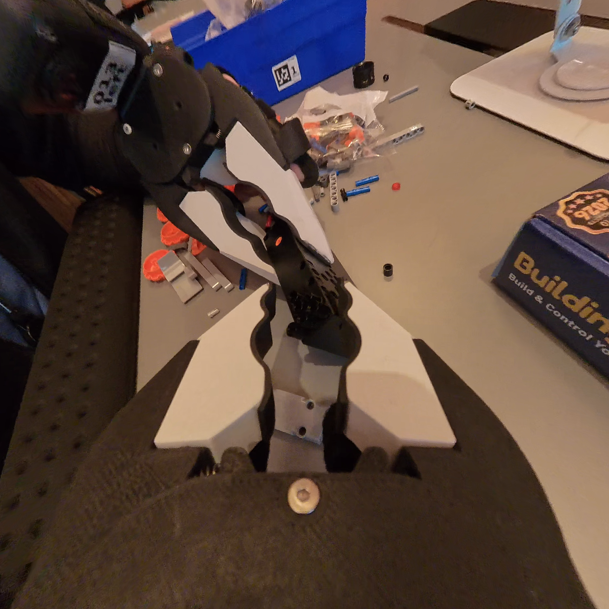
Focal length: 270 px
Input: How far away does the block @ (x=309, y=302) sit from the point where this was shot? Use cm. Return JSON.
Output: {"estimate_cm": 14.1}
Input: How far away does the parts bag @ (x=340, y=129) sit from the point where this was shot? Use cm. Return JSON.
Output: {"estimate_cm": 29.1}
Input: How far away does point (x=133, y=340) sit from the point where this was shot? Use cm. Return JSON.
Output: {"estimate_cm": 24.9}
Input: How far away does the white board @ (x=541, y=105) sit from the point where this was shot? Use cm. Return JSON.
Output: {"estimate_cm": 26.6}
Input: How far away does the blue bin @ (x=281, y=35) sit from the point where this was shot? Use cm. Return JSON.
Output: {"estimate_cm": 38.2}
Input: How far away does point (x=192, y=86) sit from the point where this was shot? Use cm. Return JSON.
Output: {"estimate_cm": 16.0}
